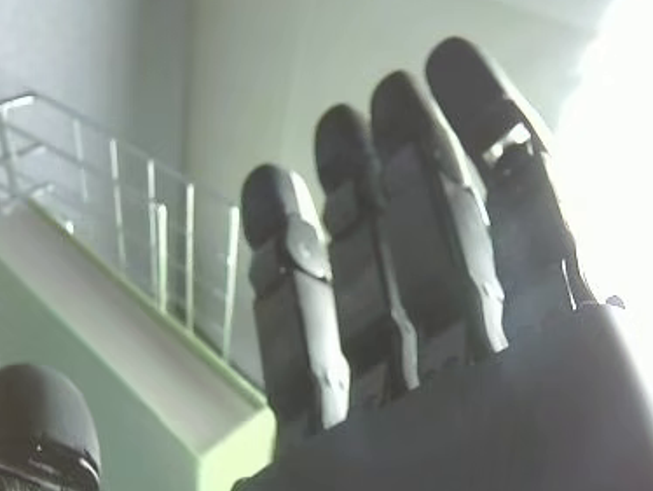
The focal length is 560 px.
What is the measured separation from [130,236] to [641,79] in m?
0.372

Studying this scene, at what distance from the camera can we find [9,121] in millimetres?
328

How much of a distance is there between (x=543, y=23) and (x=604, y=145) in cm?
8.8

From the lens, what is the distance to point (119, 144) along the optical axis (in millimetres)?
397

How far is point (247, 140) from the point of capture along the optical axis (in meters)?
0.454

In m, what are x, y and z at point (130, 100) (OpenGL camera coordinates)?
(-0.129, 0.095, -0.397)

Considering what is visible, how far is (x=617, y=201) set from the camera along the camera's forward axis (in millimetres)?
385

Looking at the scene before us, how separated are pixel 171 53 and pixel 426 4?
0.175 meters

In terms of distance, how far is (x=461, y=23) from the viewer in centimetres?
36.8

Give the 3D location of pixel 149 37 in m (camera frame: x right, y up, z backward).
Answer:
(-0.113, 0.133, -0.389)

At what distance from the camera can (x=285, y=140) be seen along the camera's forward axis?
0.444 meters

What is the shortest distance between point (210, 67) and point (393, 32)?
13.9cm

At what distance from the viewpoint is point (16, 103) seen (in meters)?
0.328

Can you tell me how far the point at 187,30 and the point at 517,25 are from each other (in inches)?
8.78

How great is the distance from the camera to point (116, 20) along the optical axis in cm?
36.0

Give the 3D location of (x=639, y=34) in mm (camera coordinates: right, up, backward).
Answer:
(186, 125, -335)

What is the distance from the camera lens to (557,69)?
1.177 ft
